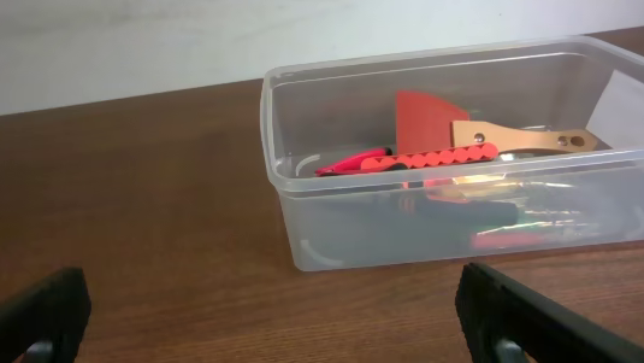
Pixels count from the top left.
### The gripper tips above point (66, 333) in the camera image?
Yes.

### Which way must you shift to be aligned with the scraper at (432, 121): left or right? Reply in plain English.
Right.

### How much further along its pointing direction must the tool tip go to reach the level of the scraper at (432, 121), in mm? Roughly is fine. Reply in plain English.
Estimated 283 mm.

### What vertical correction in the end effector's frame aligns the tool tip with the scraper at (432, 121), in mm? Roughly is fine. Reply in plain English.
Go 73 mm down.

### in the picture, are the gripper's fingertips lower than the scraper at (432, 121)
Yes.

